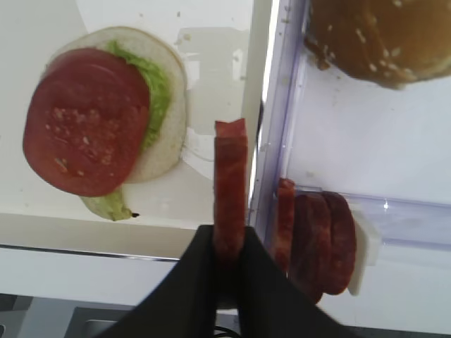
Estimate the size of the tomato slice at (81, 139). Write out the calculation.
True size ≈ 8.2 cm
Edge pixels: (67, 191), (106, 52)
Size in the image = √((106 − 67)² + (191 − 52)²) = 144 px
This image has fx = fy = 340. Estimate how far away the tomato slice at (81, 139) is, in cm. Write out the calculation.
Distance from the camera = focal length × true size ÷ size in the image = 340 × 8.2 ÷ 144 = 19.4 cm
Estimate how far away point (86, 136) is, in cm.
19.0
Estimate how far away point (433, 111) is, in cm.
21.9
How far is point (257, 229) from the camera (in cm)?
24.4
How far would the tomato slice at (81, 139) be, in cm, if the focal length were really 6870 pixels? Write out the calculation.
Distance from the camera = focal length × true size ÷ size in the image = 6870 × 8.2 ÷ 144 = 391.2 cm
